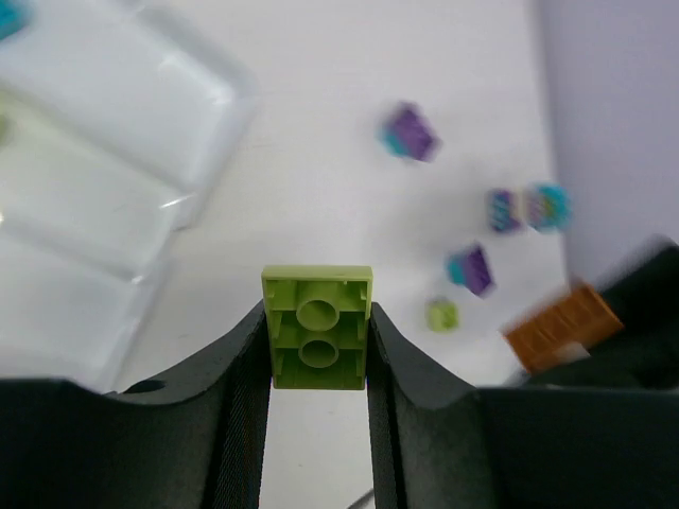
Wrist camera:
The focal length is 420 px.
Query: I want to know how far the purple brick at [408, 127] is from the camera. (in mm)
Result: 458 mm
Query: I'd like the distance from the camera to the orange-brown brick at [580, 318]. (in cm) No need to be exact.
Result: 27 cm
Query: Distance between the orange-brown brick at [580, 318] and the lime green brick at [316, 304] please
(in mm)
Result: 221 mm
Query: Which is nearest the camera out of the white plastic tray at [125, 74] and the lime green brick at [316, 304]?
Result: The lime green brick
